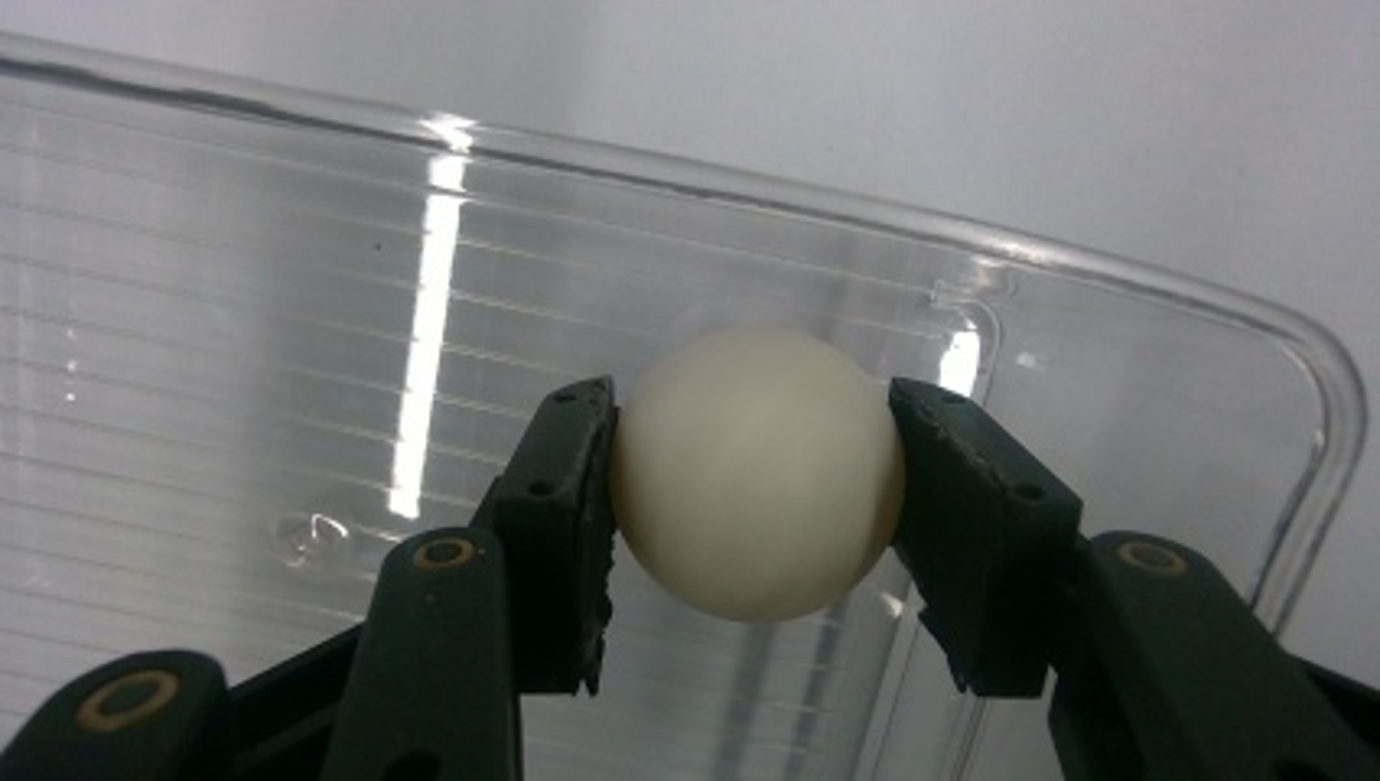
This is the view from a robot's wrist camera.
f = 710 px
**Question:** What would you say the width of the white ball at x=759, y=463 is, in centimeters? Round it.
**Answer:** 4 cm.

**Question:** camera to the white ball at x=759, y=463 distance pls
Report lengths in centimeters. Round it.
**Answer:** 8 cm.

